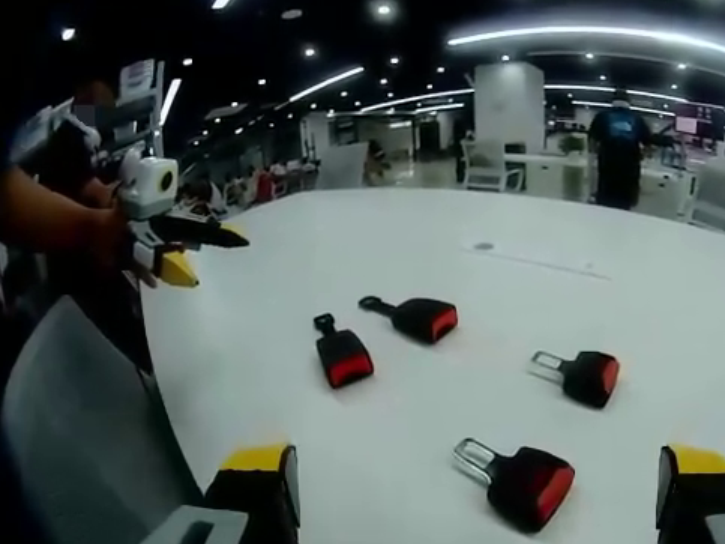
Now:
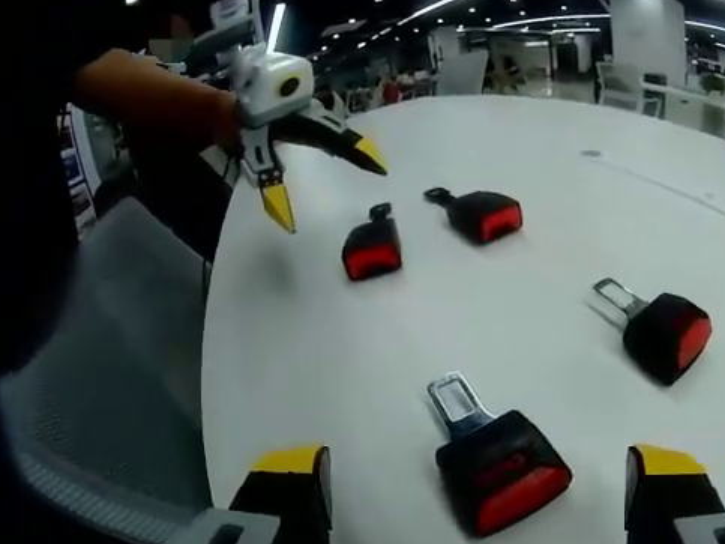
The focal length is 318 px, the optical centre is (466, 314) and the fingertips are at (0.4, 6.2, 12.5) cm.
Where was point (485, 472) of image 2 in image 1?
[532, 480]
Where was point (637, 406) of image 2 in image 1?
[585, 427]
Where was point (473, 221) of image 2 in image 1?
[423, 325]
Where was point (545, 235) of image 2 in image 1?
[474, 327]
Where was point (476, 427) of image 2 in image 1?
[509, 459]
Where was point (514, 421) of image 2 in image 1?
[528, 451]
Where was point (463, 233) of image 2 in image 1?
[410, 335]
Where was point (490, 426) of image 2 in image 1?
[516, 458]
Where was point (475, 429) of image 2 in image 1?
[509, 459]
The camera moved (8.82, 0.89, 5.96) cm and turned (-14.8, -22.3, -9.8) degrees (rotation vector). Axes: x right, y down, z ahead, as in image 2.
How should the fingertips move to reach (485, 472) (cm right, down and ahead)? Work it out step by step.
Same point in image 1: (532, 480)
Lens distortion: significant, but it mostly cancels in the depth
Corrected for the turn = (532, 480) rotated by (14.8, 22.3, 9.8) degrees = (638, 421)
Parallax in x = 638 - 485 = 153 px
Pixels from centre = 638 - 466 = 172 px
Depth = (focal length * move right - pixels from centre * move ahead) / parallax = (318 * 8.82 - 172 * 5.96) / 153 = (2804.76 - 1025.12) / 153 = 1779.64 / 153 = 11.6 cm
Right of the camera ≈ 0.8 cm
Down from the camera ≈ 6.3 cm
From the fingertips = (right, down, depth) - fingertips = (0.8, 6.3, 11.6) - (0.4, 6.2, 12.5) = (0.4, 0.1, -0.9) cm
Is that point where the fingertips would close? yes
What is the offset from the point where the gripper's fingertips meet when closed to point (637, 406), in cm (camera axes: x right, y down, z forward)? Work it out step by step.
Same point in image 1: (585, 427)
Lens distortion: significant, but it mostly cancels in the depth
Corrected for the turn = (585, 427) rotated by (14.8, 22.3, 9.8) degrees = (723, 389)
Parallax in x = 723 - 637 = 86 px
Pixels from centre = 723 - 466 = 257 px
Depth = (focal length * move right - pixels from centre * move ahead) / parallax = (318 * 8.82 - 257 * 5.96) / 86 = (2804.76 - 1531.72) / 86 = 1273.04 / 86 = 14.8 cm
Right of the camera ≈ 9.2 cm
Down from the camera ≈ 4.9 cm
From the fingertips = (right, down, depth) - fingertips = (9.2, 4.9, 14.8) - (0.4, 6.2, 12.5) = (8.8, -1.3, 2.3) cm
Is that point where the fingertips would close? no
